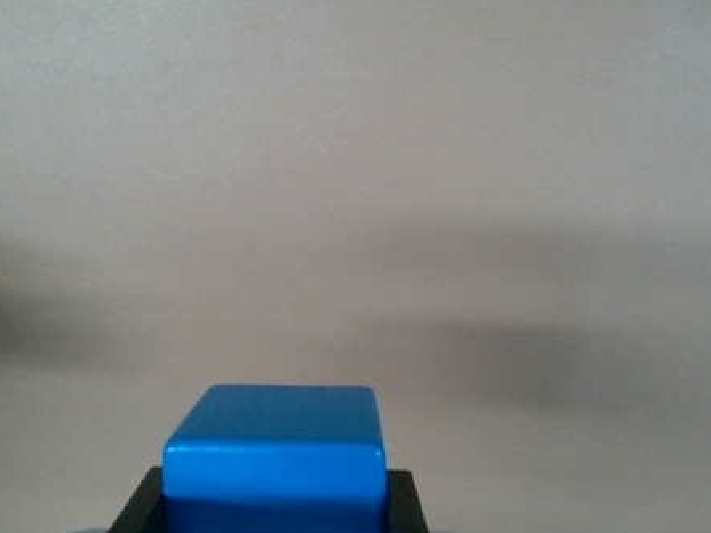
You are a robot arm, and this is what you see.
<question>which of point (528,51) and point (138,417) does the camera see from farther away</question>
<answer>Point (138,417)</answer>
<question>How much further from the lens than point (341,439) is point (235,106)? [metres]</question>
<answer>0.246 m</answer>
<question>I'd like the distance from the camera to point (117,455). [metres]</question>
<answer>0.439 m</answer>
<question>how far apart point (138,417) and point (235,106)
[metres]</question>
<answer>0.228 m</answer>
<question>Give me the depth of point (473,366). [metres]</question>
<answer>0.418 m</answer>
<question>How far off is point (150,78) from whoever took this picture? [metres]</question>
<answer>0.377 m</answer>
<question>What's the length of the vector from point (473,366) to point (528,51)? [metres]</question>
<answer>0.201 m</answer>
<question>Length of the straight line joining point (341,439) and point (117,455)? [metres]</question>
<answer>0.362 m</answer>
